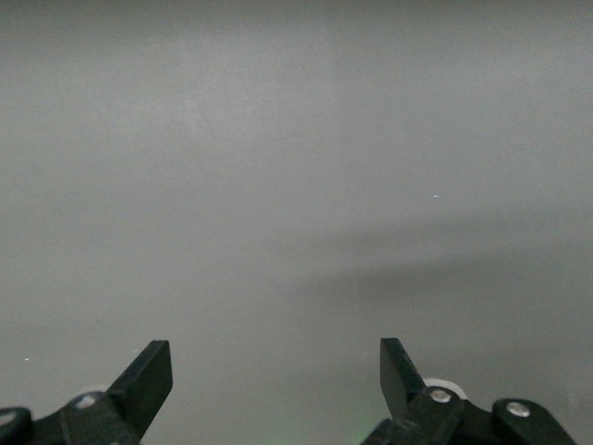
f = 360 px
How far from the camera would you say the point at 94,237 is? Give it in centimetres. Return JSON. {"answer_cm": 56.6}
So how much further back is the point at 309,383 than the point at 404,424, then? Give it in centimetres. Return JSON. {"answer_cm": 52.8}
I'd like the distance from the camera to the point at 4,296. Give it in centimetres. Return JSON. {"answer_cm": 58.6}
Give me the direct distance from the point at 404,424 to the point at 4,296. Give it in centimetres. Return JSON. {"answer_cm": 71.6}
